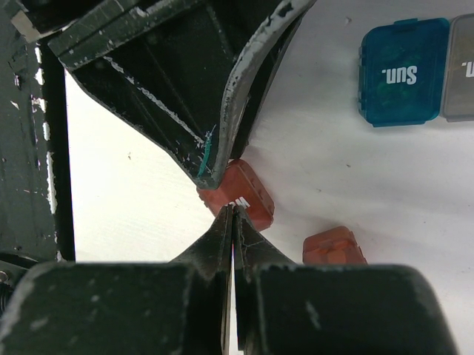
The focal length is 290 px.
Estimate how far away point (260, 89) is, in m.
0.121
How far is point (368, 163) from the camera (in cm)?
15.1
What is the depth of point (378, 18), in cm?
12.8
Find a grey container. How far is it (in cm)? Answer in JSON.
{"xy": [458, 103], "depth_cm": 11.4}
